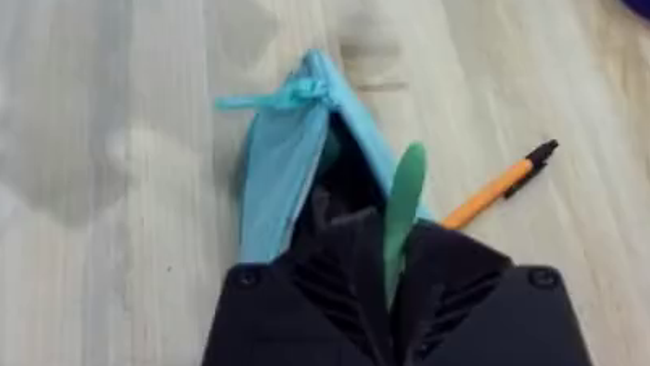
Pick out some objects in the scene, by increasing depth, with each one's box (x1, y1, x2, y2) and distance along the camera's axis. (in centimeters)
- blue zipper pouch: [217, 50, 396, 262], 27.0 cm
- orange pen: [441, 139, 558, 230], 40.0 cm

